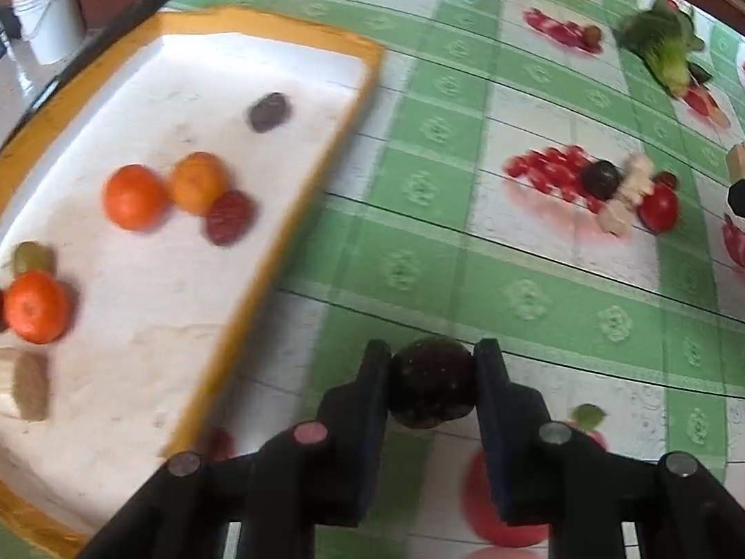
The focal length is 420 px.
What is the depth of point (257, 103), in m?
0.22
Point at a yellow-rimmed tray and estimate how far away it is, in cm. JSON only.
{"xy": [166, 304], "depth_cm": 17.0}
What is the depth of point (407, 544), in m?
0.15
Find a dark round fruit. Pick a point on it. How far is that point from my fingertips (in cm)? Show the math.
Where the fingertips would meet: pixel (428, 352), depth ~ 13.1 cm
Dark round fruit: pixel (433, 382), depth ~ 10.6 cm
Ahead = object depth - fingertip depth = 10.6 - 13.1 = -2.5 cm
Right of the fingertips ~ 0.1 cm
Down from the fingertips ~ 0.1 cm
Total distance = sqrt(ahead**2 + right**2 + down**2) = sqrt((-2.5)**2 + 0.1**2 + 0.1**2) = 2.5 cm
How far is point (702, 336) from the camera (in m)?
0.23
